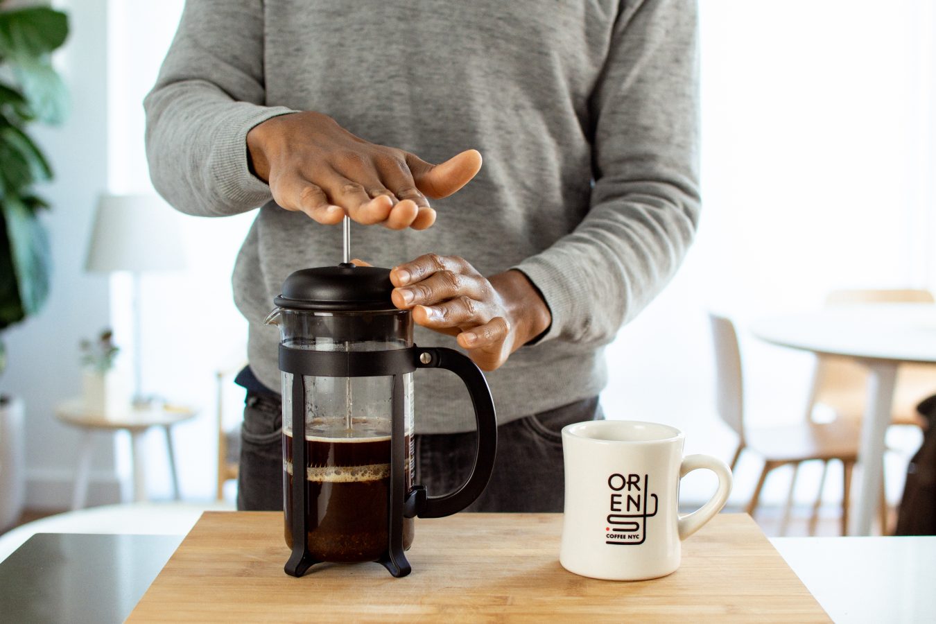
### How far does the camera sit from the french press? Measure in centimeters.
102.8

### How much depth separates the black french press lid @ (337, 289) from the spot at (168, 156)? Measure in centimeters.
26.9

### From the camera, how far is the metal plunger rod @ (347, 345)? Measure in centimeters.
99.8

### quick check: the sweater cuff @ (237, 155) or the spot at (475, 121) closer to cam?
sweater cuff @ (237, 155)

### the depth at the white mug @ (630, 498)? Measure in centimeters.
100.8

